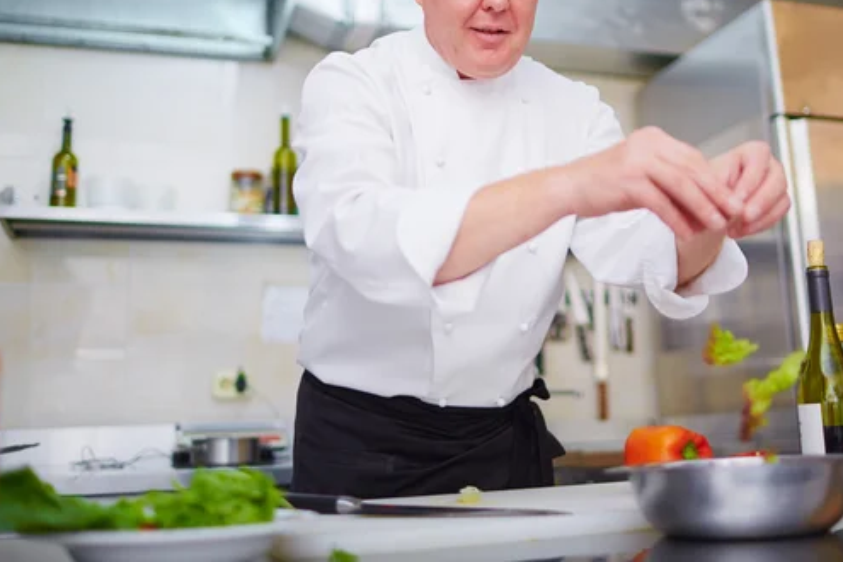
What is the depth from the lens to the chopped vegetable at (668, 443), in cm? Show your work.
Edge pixels: (623, 450), (708, 440)
True span across the line of sight ≈ 13.2 cm
Span in pixels = √((708 − 623)² + (450 − 440)²) = 86 px
Focal length ≈ 910 px
Distance from the camera = focal length × true span / span in pixels = 910 × 13.2 / 86 = 139.7 cm
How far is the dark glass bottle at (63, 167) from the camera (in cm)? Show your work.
Edge pixels: (68, 116), (62, 206)
True span across the line of sight ≈ 25.6 cm
Span in pixels = √((68 − 62)² + (206 − 116)²) = 90 px
Distance from the camera = focal length × true span / span in pixels = 910 × 25.6 / 90 = 258.8 cm
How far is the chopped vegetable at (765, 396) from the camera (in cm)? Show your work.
Edge pixels: (804, 352), (739, 437)
True span across the line of sight ≈ 14.1 cm
Span in pixels = √((804 − 739)² + (437 − 352)²) = 107 px
Distance from the camera = focal length × true span / span in pixels = 910 × 14.1 / 107 = 119.9 cm
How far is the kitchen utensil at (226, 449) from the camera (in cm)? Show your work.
Edge pixels: (190, 452), (260, 450)
True span across the line of sight ≈ 17.7 cm
Span in pixels = √((260 − 190)² + (452 − 450)²) = 70 px
Distance from the camera = focal length × true span / span in pixels = 910 × 17.7 / 70 = 230.1 cm
